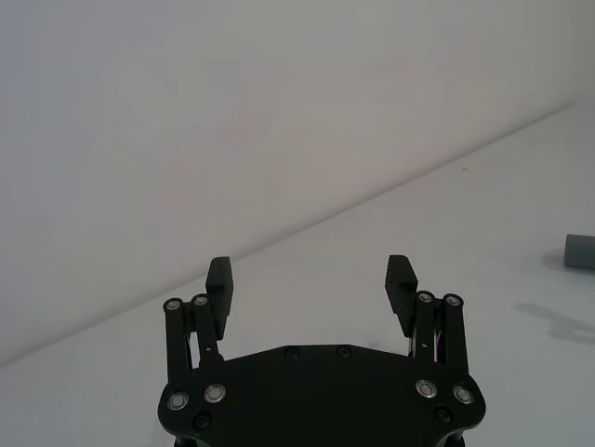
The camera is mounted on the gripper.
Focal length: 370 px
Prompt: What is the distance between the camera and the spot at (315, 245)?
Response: Estimated at 450mm.

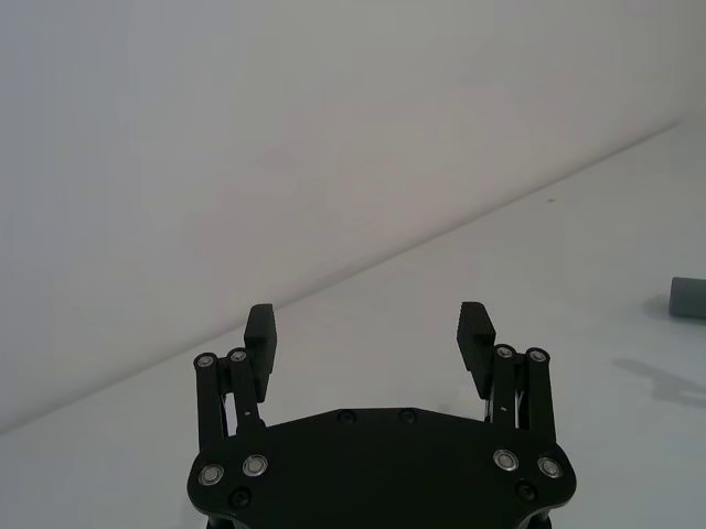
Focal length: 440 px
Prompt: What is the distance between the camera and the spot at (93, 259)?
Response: Estimated at 348mm.

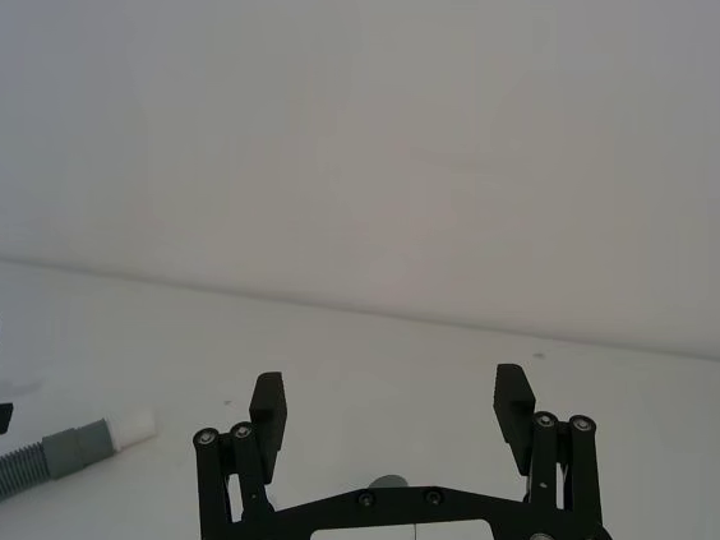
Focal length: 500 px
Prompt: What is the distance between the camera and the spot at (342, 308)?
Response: Estimated at 498mm.

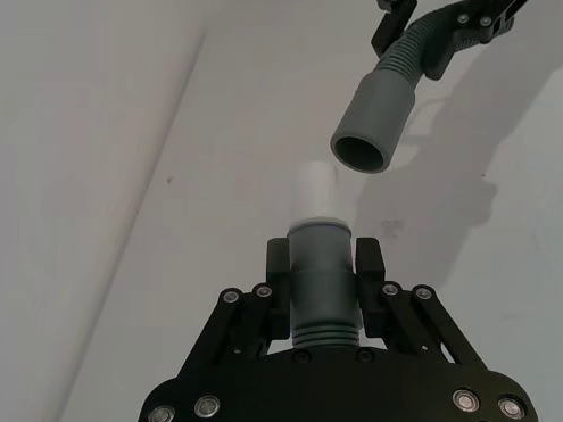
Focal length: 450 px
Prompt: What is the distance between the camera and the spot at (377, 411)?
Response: Estimated at 108mm.

